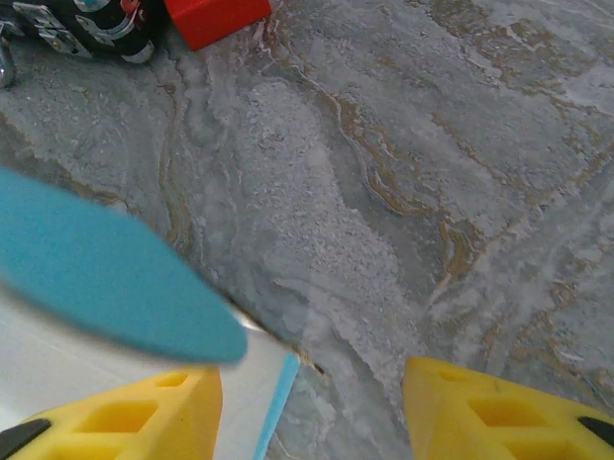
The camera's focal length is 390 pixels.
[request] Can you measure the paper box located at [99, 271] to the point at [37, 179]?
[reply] 88 millimeters
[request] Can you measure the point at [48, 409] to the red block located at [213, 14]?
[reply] 249 millimeters
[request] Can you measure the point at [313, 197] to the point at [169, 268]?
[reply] 90 millimeters
